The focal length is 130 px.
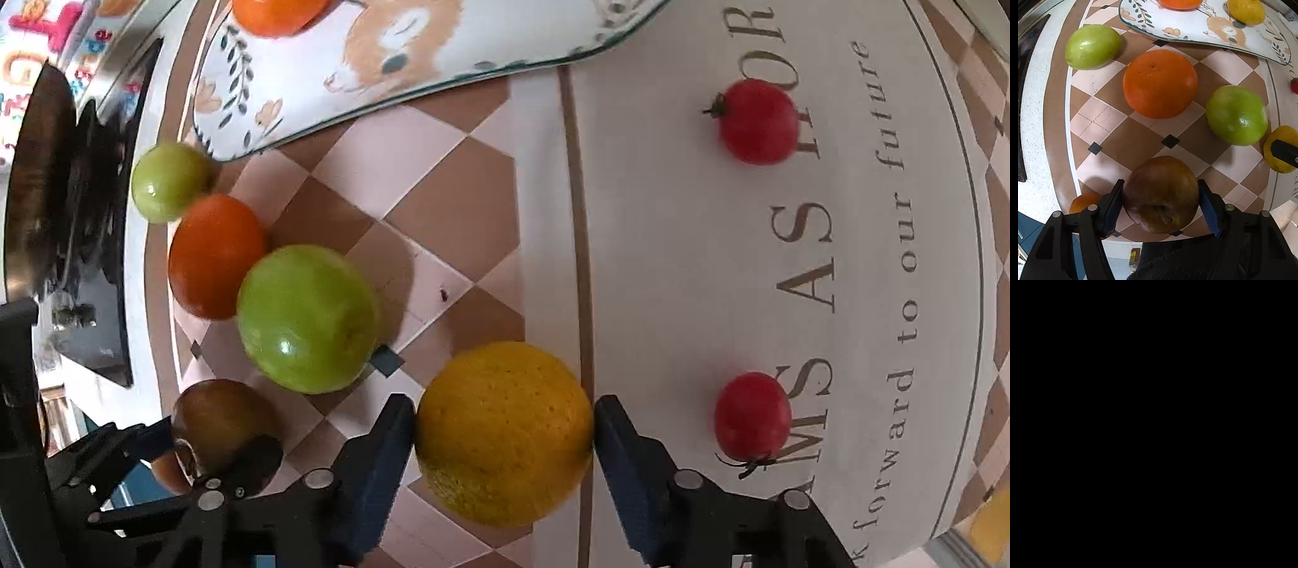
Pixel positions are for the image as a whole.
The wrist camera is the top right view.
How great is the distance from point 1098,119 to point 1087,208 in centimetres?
9.7

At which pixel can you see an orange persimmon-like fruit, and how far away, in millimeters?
(1160,84), 84 millimeters

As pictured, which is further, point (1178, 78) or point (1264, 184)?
point (1264, 184)

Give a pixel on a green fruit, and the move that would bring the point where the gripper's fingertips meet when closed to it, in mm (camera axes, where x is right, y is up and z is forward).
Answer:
(1092,46), offset (-62, 128, -41)

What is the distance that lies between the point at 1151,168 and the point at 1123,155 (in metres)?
0.051

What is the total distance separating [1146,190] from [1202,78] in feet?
0.418

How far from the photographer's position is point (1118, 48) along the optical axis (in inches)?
4.36

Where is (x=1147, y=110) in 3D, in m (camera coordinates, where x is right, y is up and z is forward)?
(-0.008, 0.022, 0.096)

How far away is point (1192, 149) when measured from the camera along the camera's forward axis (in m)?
0.136

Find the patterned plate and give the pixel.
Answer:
(1180, 32)

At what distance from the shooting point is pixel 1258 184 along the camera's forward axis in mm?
138

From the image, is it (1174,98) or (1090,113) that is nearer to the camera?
(1174,98)

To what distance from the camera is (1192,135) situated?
0.135m

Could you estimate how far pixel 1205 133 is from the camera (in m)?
0.134

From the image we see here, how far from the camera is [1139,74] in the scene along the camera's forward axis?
86mm

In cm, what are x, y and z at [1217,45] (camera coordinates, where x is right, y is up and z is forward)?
(6.1, 10.0, 10.1)

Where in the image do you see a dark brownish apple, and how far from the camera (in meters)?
[1161,195], 0.085 meters

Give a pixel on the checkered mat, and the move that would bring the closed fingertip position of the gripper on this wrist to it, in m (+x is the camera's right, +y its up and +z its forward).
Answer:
(1127, 138), offset (-0.034, 0.043, 0.007)

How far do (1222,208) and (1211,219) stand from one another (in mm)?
10

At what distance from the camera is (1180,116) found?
134mm

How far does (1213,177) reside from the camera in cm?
13.7
